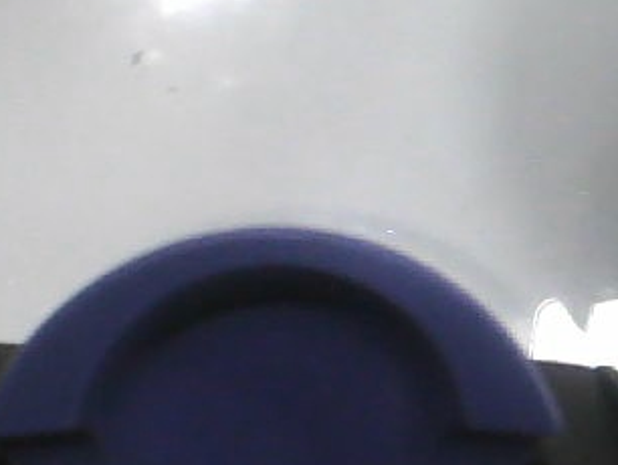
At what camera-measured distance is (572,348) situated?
0.969 feet

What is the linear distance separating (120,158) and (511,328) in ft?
0.405

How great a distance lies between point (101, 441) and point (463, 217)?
0.205 meters

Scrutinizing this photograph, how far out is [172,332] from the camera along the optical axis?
0.094 metres

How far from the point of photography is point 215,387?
9.4cm

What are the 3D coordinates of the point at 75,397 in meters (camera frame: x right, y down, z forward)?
(-0.021, 0.015, 0.090)

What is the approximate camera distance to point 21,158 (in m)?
0.277

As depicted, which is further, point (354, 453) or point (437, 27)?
point (437, 27)

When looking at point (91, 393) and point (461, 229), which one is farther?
point (461, 229)

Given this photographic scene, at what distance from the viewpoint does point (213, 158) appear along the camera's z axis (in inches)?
11.02

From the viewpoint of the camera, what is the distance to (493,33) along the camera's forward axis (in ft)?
0.912

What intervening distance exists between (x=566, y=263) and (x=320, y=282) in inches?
8.28

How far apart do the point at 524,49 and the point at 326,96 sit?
0.187ft

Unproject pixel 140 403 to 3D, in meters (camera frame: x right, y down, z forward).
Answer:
(-0.016, 0.016, 0.093)

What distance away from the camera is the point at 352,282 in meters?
0.093

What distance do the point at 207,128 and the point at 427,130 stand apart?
0.062 m

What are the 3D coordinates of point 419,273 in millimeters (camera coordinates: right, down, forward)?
(11, 4, 96)

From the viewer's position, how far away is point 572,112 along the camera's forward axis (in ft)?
0.929

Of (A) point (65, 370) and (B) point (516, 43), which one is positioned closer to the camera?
(A) point (65, 370)

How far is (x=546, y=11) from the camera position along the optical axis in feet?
0.912

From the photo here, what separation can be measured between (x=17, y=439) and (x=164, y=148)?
7.55 inches
